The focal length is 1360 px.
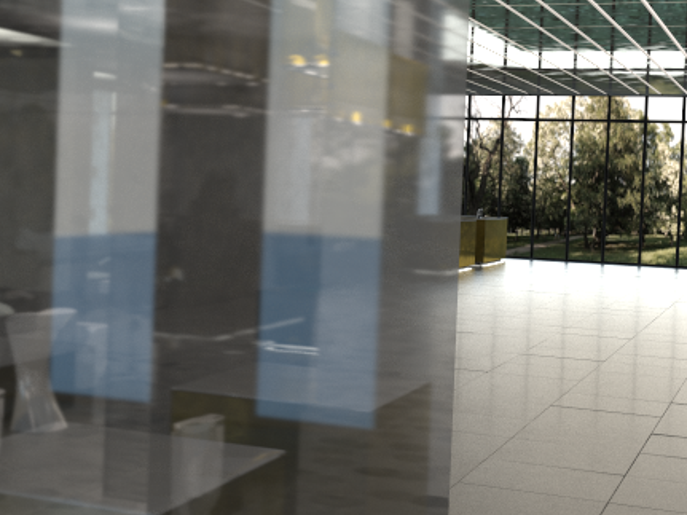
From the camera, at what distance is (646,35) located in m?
30.6

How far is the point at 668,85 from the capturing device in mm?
44234

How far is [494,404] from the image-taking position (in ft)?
53.3

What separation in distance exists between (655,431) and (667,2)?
40.2 ft

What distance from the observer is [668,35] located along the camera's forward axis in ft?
100

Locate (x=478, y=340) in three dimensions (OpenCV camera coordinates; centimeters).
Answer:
(215, 134, 2292)

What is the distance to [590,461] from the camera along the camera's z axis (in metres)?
13.1

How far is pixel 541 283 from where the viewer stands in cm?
3795

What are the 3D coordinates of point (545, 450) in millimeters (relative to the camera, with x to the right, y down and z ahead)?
(1885, 1832, 13560)

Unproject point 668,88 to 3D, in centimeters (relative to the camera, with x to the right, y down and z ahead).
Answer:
(1024, -544, 4555)

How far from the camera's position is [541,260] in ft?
164

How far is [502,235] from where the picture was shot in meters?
47.9

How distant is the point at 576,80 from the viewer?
142ft
